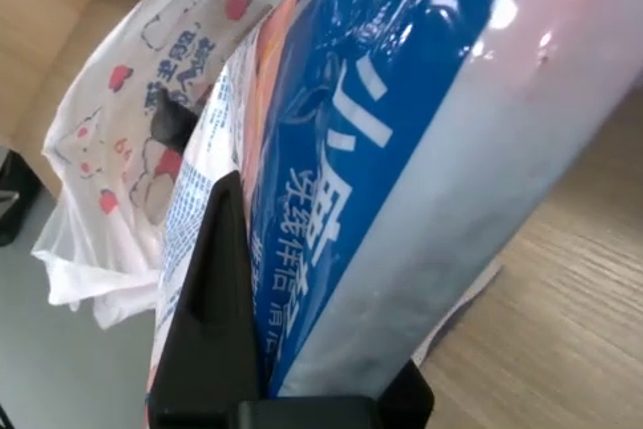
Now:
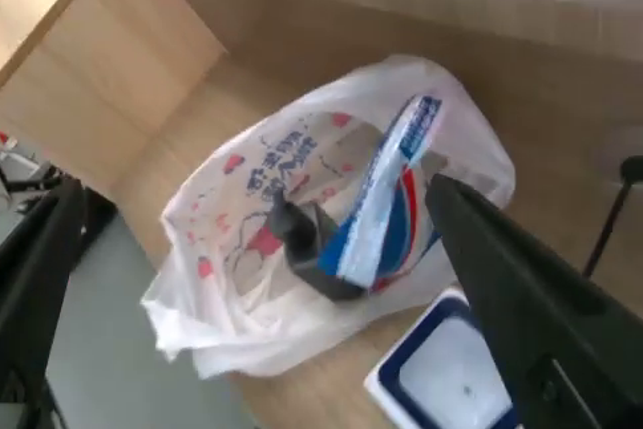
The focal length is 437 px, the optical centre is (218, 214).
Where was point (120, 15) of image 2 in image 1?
out of view
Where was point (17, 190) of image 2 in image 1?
out of view
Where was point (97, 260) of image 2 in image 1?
[38, 227]
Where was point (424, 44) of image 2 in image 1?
out of view
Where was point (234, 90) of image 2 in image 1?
[126, 3]
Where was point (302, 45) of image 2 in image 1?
out of view
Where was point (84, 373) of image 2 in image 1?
[43, 342]
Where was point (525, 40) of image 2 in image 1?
out of view
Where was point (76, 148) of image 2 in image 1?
out of view
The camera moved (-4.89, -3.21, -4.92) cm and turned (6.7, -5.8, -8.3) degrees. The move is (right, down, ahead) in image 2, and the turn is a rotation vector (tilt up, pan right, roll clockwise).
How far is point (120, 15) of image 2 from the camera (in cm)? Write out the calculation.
Same point in image 1: out of view, so can't triangulate
Estimated depth ≈ 63.1 cm
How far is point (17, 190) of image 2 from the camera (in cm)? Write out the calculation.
Same point in image 1: out of view, so can't triangulate
Estimated depth ≈ 186.6 cm
